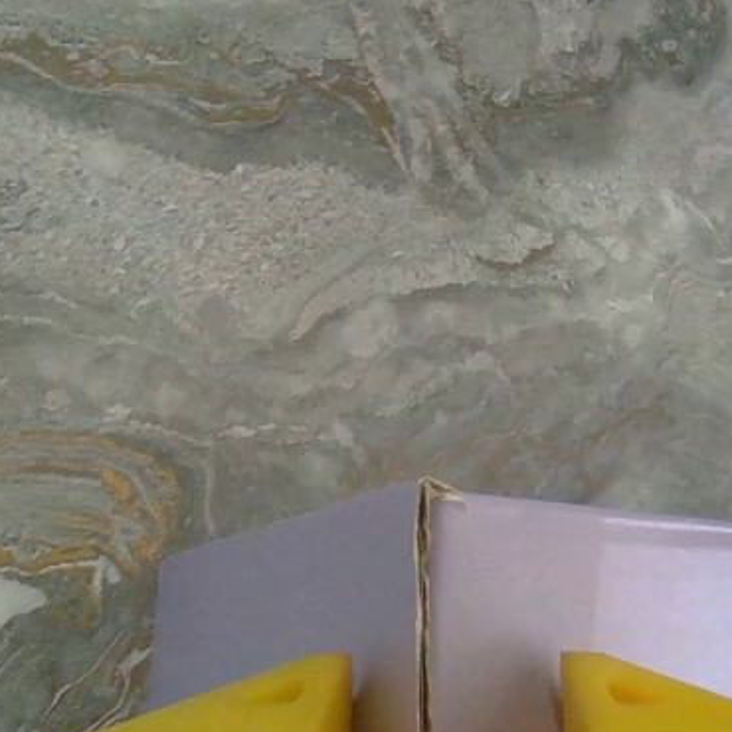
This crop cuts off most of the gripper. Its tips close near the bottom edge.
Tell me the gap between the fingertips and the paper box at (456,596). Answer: about 14 millimetres
